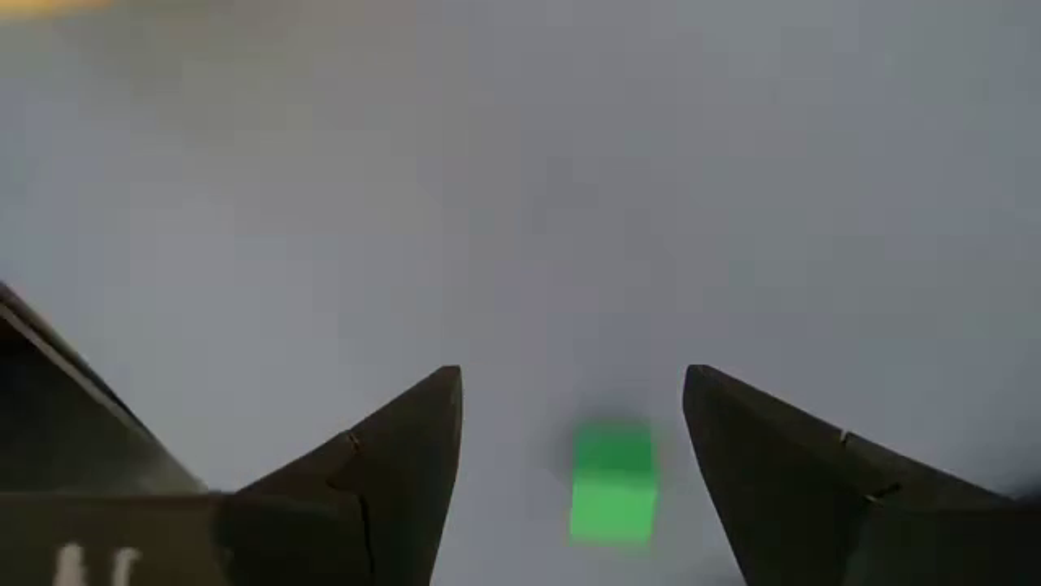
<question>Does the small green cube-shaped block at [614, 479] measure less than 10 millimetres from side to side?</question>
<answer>No.</answer>
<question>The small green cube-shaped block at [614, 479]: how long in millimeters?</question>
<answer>45 millimetres.</answer>
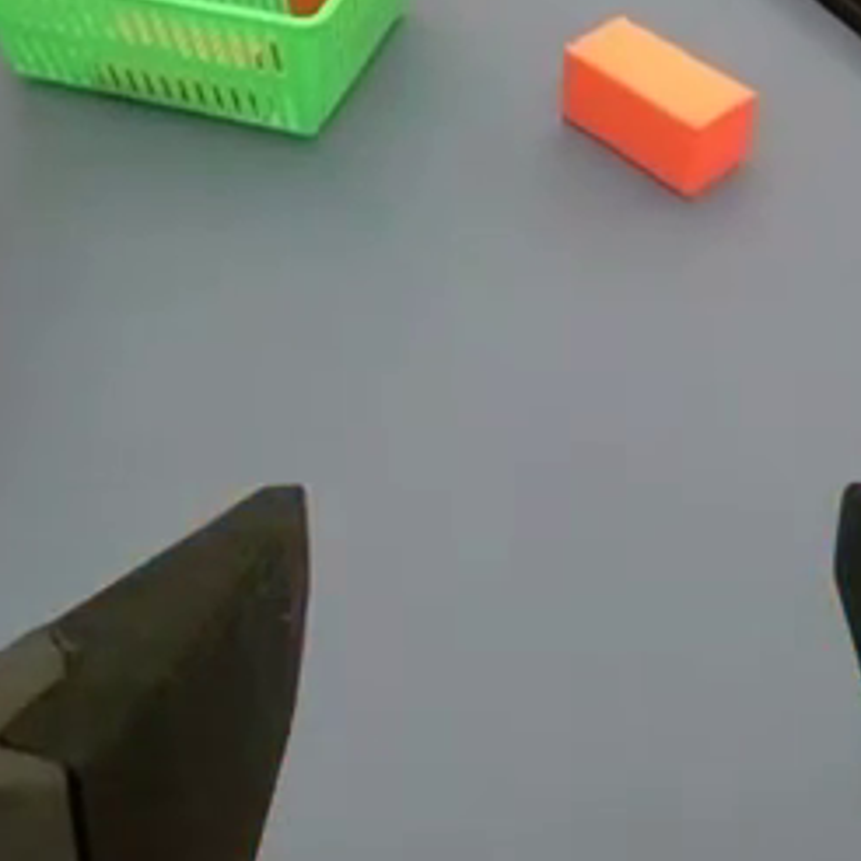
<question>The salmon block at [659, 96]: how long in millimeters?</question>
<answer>69 millimetres.</answer>
